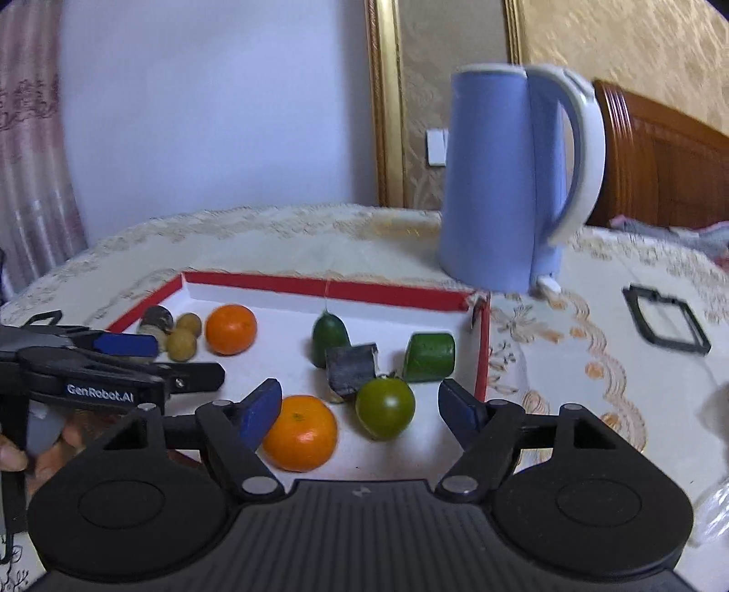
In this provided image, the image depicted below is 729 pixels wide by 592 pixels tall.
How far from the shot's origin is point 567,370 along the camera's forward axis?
0.739 ft

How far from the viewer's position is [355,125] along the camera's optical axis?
0.854 meters

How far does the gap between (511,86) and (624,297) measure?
26.0cm

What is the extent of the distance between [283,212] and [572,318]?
1.795 feet

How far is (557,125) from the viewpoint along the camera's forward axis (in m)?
0.248

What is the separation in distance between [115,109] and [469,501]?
1392 millimetres

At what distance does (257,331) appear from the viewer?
0.976 feet

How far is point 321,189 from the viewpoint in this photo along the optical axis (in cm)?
95.6

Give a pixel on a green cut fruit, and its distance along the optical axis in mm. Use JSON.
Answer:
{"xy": [428, 357], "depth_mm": 217}

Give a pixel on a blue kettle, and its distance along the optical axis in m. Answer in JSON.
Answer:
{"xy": [496, 182], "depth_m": 0.290}

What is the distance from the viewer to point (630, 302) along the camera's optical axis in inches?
11.38

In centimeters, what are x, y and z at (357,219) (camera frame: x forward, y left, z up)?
(57.5, 0.6, 14.6)

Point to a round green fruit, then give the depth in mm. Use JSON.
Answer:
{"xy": [385, 408], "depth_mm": 181}

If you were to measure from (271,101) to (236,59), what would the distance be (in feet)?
0.621

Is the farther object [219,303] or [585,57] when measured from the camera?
[585,57]

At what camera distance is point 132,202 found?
3.298ft

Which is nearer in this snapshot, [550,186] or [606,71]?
[550,186]

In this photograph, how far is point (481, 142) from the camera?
283 mm

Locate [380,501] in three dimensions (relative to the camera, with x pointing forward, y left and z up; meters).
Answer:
(0.053, -0.003, -0.035)

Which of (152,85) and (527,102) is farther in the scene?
(152,85)
